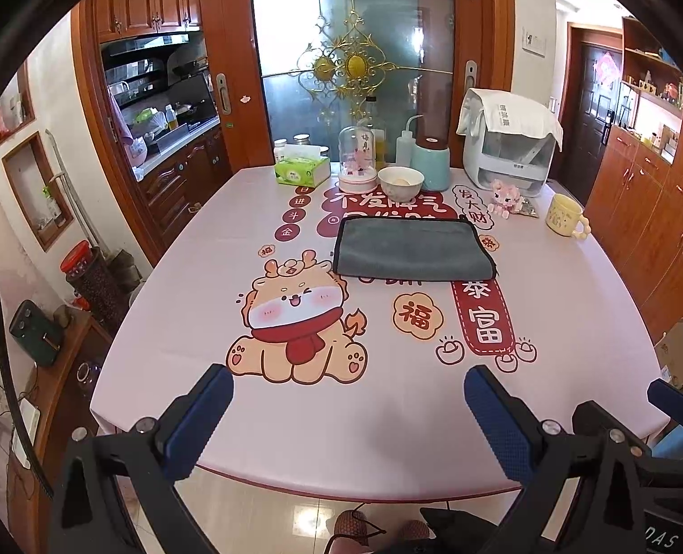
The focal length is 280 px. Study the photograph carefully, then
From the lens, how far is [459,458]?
0.862 feet

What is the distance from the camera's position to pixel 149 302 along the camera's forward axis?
0.48 meters

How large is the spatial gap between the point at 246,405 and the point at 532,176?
0.89 metres

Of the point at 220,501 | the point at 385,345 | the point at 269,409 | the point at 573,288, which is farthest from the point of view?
the point at 220,501

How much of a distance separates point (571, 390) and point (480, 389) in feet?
1.27

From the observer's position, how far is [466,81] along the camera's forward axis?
63.5 centimetres

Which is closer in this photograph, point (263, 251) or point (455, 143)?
point (263, 251)

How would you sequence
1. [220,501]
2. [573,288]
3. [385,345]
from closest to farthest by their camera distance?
[385,345] < [573,288] < [220,501]

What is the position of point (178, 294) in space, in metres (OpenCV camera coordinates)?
(-0.328, 0.032, 0.487)

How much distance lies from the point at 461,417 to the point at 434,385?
5.9cm

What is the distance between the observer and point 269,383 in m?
0.35

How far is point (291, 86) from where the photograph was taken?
0.74 m

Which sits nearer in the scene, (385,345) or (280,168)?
(385,345)

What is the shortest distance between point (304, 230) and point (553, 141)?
2.399ft

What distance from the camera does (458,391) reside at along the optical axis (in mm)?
328

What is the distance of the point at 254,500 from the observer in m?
0.75

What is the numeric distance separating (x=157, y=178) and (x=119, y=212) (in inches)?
13.06

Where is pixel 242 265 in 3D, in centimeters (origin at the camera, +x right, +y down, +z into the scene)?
(-20.1, -2.5, 53.3)

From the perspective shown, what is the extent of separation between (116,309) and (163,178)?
0.81m

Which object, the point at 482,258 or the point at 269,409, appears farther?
the point at 482,258

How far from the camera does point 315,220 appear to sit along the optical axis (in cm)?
62.5

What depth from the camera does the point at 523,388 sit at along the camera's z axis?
12.35 inches

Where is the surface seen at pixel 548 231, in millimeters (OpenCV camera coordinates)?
(543, -126, 570)
